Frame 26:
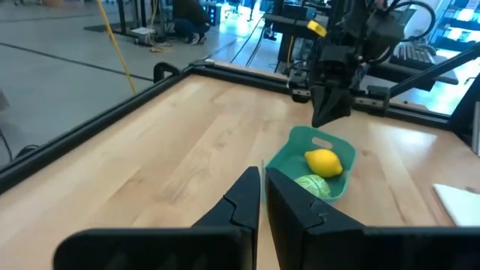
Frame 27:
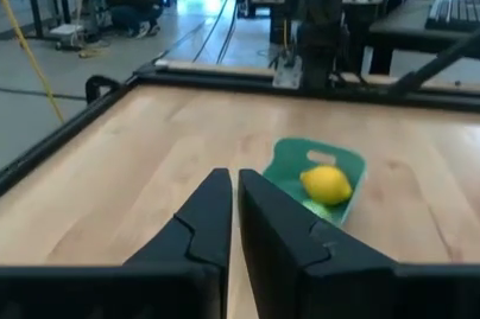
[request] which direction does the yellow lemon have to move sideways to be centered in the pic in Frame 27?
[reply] left
